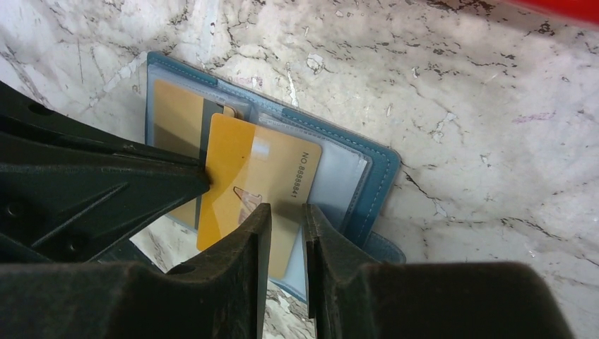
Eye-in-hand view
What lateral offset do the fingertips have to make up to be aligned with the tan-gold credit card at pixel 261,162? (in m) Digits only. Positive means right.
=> -0.013
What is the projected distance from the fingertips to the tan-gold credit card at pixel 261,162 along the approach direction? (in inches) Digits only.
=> 0.8
